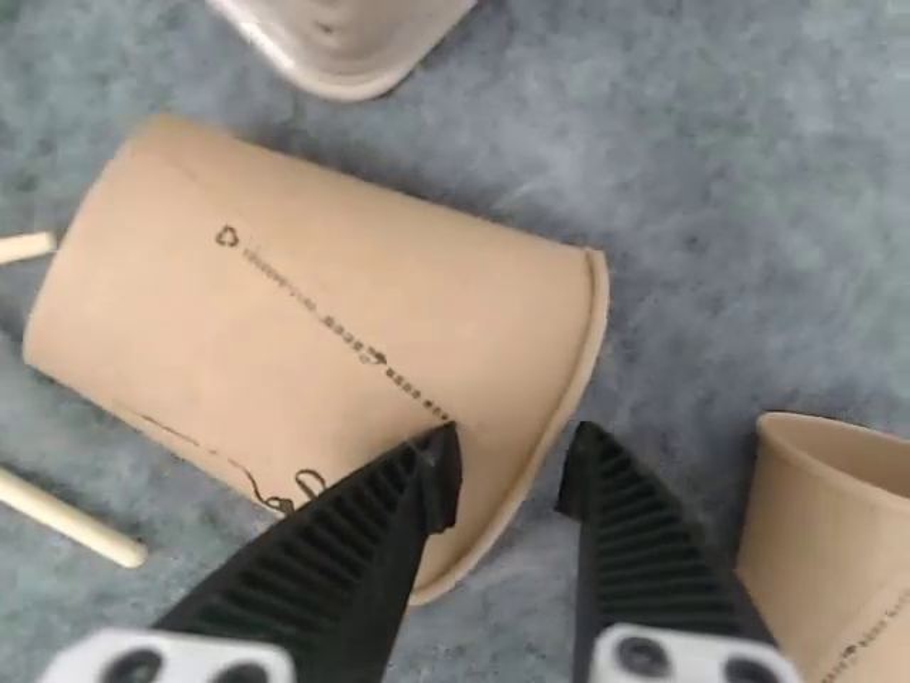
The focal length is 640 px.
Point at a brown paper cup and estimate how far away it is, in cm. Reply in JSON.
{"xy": [282, 316], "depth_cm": 12.2}
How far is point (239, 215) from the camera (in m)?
0.120
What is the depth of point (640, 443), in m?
0.169
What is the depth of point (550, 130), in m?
0.149
